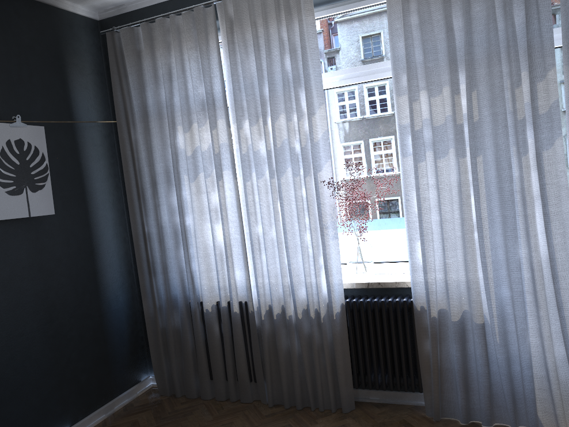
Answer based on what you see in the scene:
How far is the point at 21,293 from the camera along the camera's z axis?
125 inches

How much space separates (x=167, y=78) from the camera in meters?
3.59

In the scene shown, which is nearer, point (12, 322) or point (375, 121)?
point (12, 322)

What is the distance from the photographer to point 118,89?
12.4ft

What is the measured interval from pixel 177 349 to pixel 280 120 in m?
1.91

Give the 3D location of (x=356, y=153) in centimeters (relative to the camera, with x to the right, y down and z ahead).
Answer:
(50, -41, 354)

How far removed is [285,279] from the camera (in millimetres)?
3382

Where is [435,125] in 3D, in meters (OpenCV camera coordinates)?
(0.86, -0.50, 2.91)

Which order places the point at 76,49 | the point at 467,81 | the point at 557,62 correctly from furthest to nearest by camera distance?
1. the point at 76,49
2. the point at 557,62
3. the point at 467,81

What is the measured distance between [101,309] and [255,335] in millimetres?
1190

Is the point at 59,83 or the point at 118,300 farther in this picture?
the point at 118,300

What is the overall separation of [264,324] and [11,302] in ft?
5.19

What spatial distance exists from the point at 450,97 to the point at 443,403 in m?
1.83

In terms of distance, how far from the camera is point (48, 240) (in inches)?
134

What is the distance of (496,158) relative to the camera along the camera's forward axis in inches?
111

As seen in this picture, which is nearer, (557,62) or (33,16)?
(557,62)

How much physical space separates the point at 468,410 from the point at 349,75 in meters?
2.26

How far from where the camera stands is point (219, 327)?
146 inches

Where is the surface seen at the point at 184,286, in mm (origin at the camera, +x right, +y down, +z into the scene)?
(-744, 542, 3774)

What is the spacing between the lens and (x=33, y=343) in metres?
3.22

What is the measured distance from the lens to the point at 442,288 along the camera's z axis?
3042 mm

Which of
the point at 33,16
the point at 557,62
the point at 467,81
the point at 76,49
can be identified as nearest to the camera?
the point at 467,81

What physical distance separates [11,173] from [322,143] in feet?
6.18
